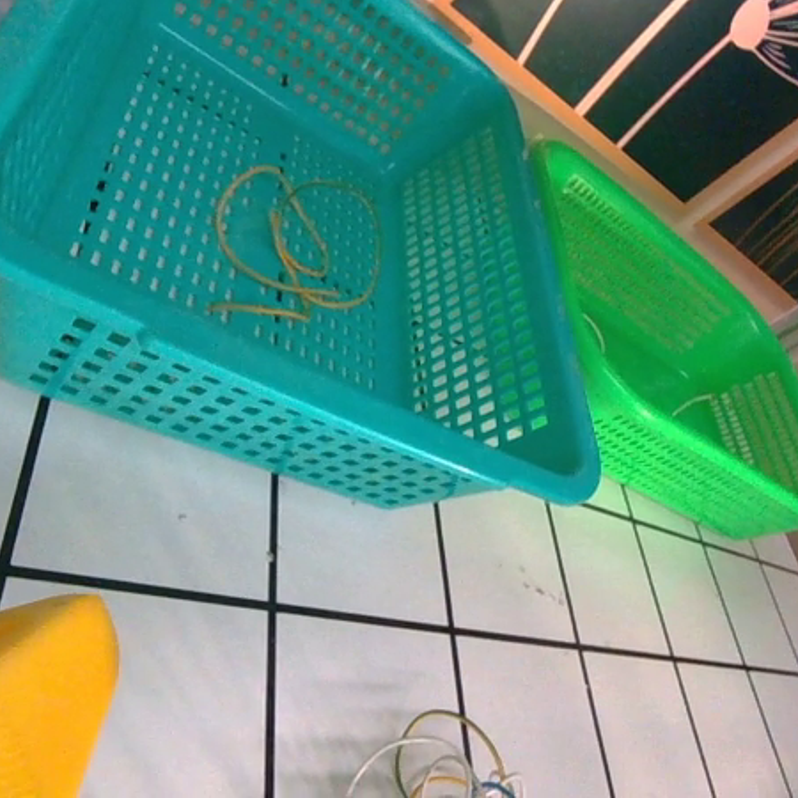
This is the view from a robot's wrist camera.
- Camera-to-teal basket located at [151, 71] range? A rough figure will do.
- Roughly 40cm.
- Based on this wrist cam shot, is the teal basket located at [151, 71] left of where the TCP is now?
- Yes.
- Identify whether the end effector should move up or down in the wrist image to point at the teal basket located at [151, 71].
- Up from the camera's view.
